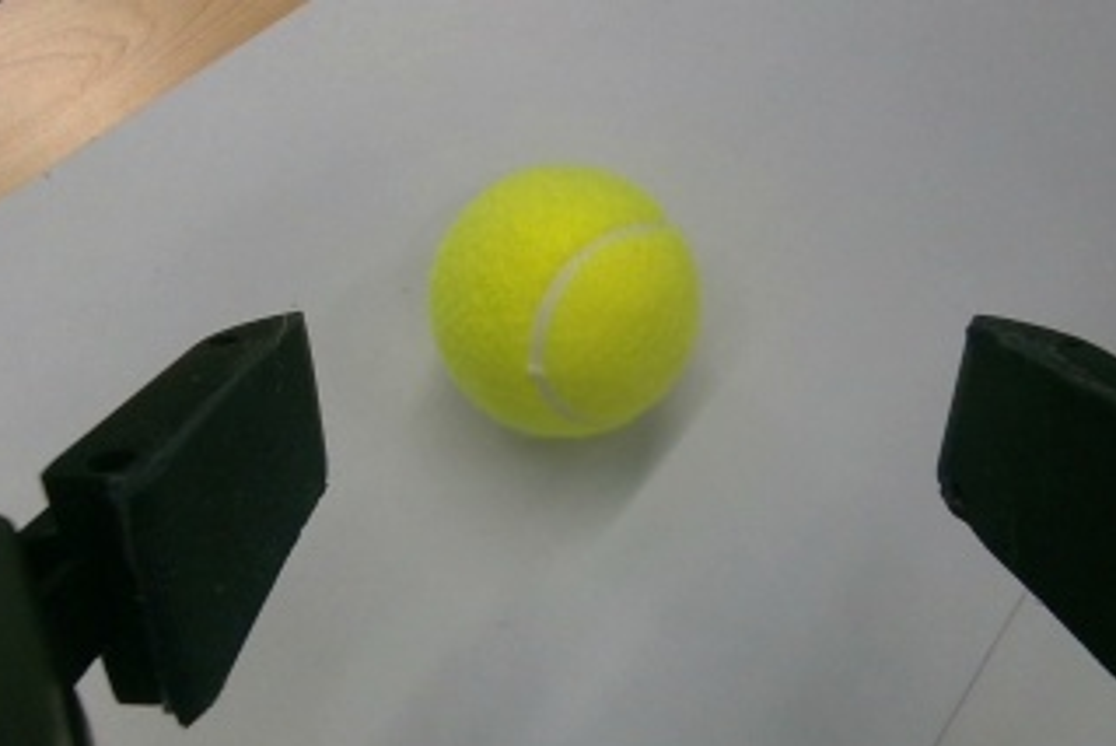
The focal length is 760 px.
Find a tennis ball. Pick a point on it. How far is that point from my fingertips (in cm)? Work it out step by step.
Where the fingertips would meet: at (618, 387), depth ≈ 10.8 cm
Tennis ball: at (564, 274), depth ≈ 15.9 cm
Ahead = object depth - fingertip depth = 15.9 - 10.8 = 5.1 cm
Right of the fingertips ≈ -0.9 cm
Down from the fingertips ≈ -2.6 cm
Straight-line distance = sqrt(ahead^2 + right^2 + down^2) = sqrt(5.1^2 + (-0.9)^2 + (-2.6)^2) = 5.8 cm
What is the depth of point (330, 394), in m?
0.210
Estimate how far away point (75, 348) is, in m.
0.210
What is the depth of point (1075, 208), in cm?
26.2
